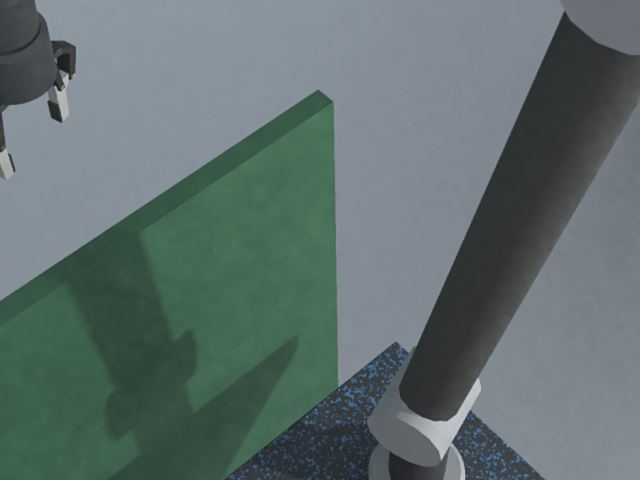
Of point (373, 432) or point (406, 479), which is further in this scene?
point (406, 479)

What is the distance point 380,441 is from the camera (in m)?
0.91

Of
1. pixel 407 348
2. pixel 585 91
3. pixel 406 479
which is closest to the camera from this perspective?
pixel 585 91

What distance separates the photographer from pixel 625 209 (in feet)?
6.78

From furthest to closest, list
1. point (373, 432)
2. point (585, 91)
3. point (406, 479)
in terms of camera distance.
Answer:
1. point (406, 479)
2. point (373, 432)
3. point (585, 91)

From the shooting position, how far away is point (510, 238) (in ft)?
2.07

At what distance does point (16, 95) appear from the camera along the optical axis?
83.1 cm

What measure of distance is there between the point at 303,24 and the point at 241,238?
1.45 m

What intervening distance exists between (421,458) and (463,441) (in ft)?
0.58

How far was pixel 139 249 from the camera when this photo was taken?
893 mm

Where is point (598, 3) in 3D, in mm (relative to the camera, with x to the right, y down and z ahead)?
(115, -98, 462)

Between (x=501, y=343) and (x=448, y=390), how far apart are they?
1118 millimetres

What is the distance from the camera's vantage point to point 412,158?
214.7 cm

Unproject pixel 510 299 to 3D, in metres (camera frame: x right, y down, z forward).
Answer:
(0.118, 0.037, 0.692)

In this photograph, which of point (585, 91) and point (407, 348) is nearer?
point (585, 91)

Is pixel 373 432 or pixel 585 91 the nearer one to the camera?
pixel 585 91

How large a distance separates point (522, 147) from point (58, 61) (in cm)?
47.3

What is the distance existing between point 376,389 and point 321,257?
0.14m

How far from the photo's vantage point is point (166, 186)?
83.46 inches

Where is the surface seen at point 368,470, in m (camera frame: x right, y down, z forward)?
(0.044, 0.208, 1.007)

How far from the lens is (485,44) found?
232.1 centimetres

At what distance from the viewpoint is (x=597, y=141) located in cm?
54.9

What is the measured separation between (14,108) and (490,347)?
1.69 metres
